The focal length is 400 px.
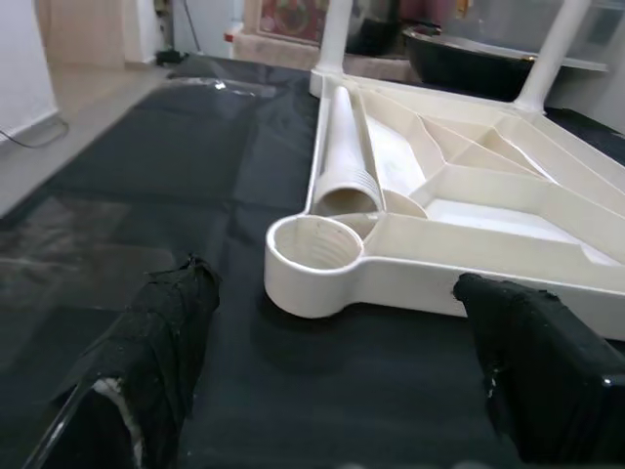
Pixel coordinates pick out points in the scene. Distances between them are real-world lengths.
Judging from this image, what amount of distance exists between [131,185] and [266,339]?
193 mm

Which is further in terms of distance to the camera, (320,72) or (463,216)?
(320,72)

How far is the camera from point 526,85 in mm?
639

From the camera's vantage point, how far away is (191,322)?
0.081 meters

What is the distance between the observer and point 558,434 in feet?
0.217

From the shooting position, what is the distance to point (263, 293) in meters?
0.240

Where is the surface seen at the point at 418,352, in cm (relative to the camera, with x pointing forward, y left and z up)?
(21.8, -5.7, -6.6)

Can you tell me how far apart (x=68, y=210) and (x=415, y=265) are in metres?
0.242

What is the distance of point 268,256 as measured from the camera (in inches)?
8.89

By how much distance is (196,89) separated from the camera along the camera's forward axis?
0.568 m

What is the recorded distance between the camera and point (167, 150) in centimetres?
38.8

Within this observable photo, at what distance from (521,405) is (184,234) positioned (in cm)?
24.3

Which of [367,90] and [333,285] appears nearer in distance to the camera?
[333,285]

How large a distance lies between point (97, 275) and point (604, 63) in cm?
97.4

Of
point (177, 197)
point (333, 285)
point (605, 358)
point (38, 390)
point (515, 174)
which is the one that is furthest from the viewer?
point (515, 174)

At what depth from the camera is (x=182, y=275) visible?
87mm

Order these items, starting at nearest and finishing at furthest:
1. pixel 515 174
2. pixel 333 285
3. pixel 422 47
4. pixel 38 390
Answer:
pixel 38 390
pixel 333 285
pixel 515 174
pixel 422 47

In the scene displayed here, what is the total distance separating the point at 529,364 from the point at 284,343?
15.2cm

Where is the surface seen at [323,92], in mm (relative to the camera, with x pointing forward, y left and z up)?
(590, -14, 210)

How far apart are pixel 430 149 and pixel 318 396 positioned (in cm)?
32.6

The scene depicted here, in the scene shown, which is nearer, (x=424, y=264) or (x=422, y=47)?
(x=424, y=264)

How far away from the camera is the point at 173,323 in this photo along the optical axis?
0.073m

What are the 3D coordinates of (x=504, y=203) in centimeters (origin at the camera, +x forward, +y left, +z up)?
(38.6, -18.6, 2.9)
